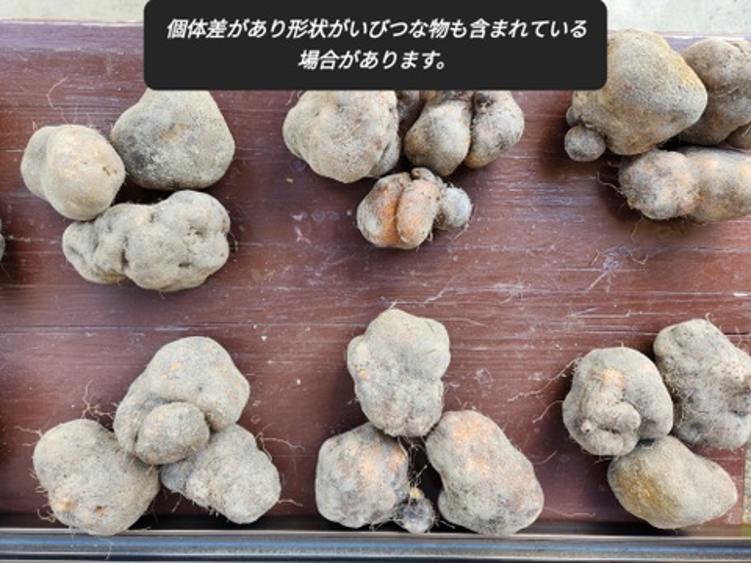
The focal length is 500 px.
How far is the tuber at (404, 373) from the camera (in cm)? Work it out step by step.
Opposite edges: (398, 308), (398, 436)
Real size ≈ 11.0 cm
Size in the image = 436 - 308 = 128 px
Depth = focal length * real size / size in the image = 500 * 11.0 / 128 = 43.0 cm
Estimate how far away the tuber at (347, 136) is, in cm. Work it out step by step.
Opposite edges: (282, 135), (398, 135)
Real size ≈ 10.8 cm
Size in the image = 398 - 282 = 116 px
Depth = focal length * real size / size in the image = 500 * 10.8 / 116 = 46.6 cm
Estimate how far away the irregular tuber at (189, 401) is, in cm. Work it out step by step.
Opposite edges: (118, 441), (233, 360)
Real size ≈ 12.3 cm
Size in the image = sqrt((233 - 118)^2 + (441 - 360)^2) = 141 px
Depth = focal length * real size / size in the image = 500 * 12.3 / 141 = 43.6 cm
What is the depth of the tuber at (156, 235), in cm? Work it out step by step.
Opposite edges: (63, 255), (230, 220)
Real size ≈ 15.4 cm
Size in the image = sqrt((230 - 63)^2 + (255 - 220)^2) = 171 px
Depth = focal length * real size / size in the image = 500 * 15.4 / 171 = 45.0 cm
